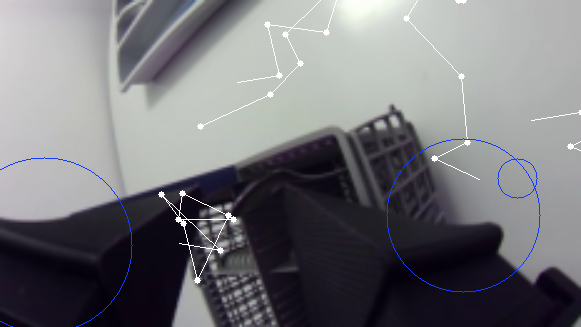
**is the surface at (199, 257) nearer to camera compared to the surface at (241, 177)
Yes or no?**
no

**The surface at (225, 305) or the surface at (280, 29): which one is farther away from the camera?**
Comparing the surface at (225, 305) with the surface at (280, 29), the object at greater depth is the surface at (280, 29).

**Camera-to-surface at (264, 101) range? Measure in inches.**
The surface at (264, 101) has a depth from the camera of 11.3 in.

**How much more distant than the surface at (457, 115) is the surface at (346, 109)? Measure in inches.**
The range offset of the surface at (346, 109) beyond the surface at (457, 115) is 2.2 in.

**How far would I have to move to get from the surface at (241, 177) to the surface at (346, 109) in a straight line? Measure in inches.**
The real-world distance between the surface at (241, 177) and the surface at (346, 109) is approximately 4.8 in.

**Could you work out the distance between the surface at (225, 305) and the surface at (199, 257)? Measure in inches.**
The actual distance between the surface at (225, 305) and the surface at (199, 257) is close to 1.8 in.

